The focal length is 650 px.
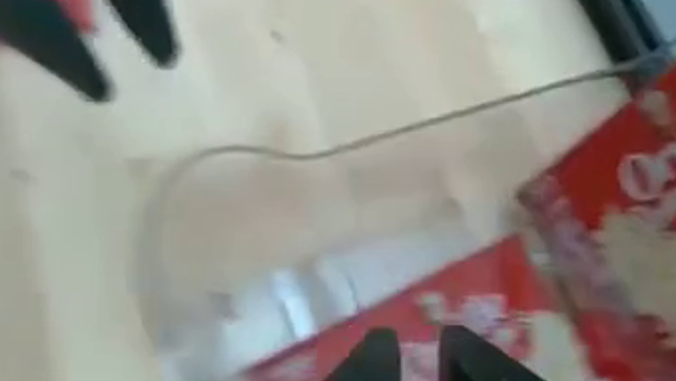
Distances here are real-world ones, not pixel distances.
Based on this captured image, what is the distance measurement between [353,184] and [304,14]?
9.6 cm

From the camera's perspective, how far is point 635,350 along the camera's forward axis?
24.9 cm

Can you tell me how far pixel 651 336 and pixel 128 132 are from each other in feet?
0.78

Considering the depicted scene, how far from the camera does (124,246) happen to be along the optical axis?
0.27 meters

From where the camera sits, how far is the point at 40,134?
291mm

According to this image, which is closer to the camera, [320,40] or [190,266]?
[190,266]

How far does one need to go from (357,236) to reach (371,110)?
0.07 meters

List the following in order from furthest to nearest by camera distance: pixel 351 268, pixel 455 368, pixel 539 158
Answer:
pixel 539 158
pixel 351 268
pixel 455 368

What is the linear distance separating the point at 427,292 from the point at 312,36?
0.473 feet

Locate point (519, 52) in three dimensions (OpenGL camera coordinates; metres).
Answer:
(0.094, 0.070, -0.337)

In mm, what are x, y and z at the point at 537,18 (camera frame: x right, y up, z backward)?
(106, 90, -347)

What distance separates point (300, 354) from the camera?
9.66 inches

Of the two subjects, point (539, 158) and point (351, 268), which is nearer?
point (351, 268)

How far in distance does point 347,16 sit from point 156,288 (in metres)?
0.17

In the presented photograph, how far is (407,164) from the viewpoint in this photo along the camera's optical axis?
304 mm

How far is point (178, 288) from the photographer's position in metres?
0.27

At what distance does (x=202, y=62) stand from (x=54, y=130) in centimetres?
7.4

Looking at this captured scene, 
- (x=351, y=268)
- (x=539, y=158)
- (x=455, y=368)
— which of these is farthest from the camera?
(x=539, y=158)

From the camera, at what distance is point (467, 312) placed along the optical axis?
0.26m

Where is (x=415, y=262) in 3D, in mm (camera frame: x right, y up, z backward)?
(34, -32, -284)

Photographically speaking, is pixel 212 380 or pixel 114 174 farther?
pixel 114 174

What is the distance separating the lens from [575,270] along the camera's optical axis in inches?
10.38

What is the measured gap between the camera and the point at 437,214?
295 mm
